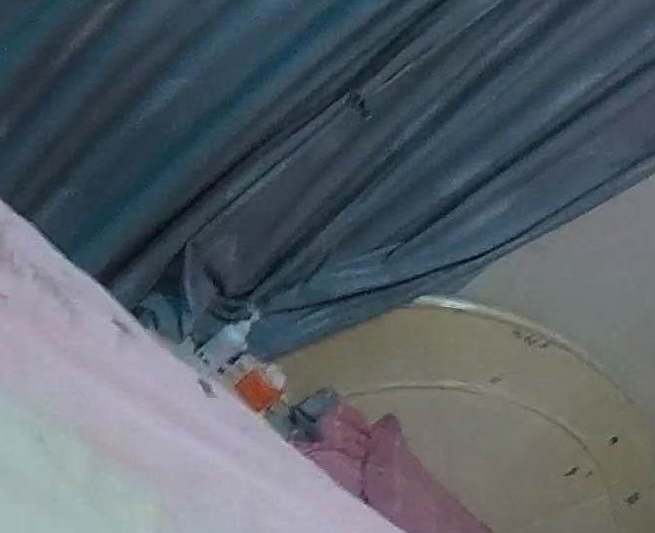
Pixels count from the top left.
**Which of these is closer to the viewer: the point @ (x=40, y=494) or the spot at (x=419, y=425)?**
point @ (x=40, y=494)

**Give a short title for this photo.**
Draped fabric beside a curved rim

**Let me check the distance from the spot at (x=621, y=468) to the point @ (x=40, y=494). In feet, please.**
6.8

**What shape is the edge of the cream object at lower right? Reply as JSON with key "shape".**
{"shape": "curved"}

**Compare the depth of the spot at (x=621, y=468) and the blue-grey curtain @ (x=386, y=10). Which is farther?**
spot at (x=621, y=468)

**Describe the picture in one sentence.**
A tilted view shows dark blue-grey draped fabric above a pale pink surface, with a small cluster of white and orange items, some pink fabric and a rounded cream object with dark marks.

